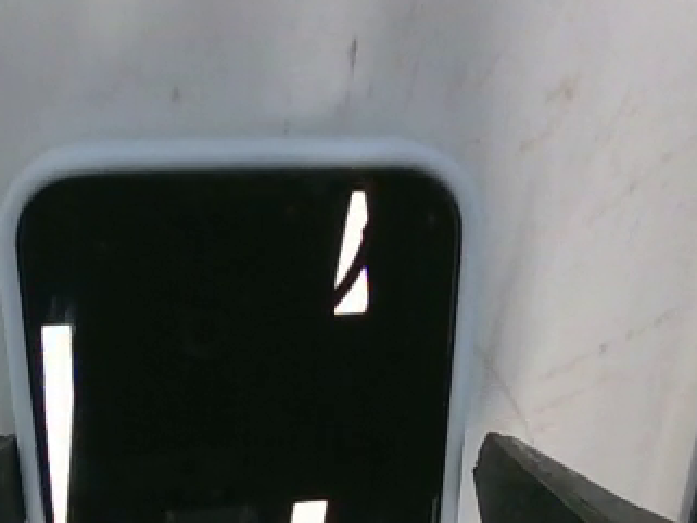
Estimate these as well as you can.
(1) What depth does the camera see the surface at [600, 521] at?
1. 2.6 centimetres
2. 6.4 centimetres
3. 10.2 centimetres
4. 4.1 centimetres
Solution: 3
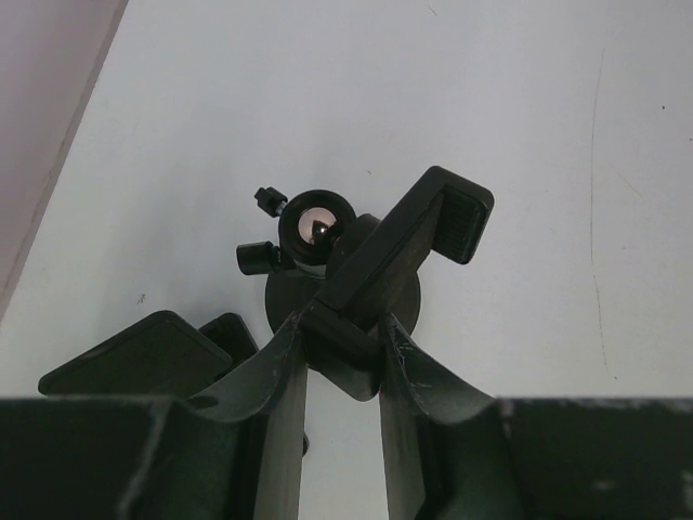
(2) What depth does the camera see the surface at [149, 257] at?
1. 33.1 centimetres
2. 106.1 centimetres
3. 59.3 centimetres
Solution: 1
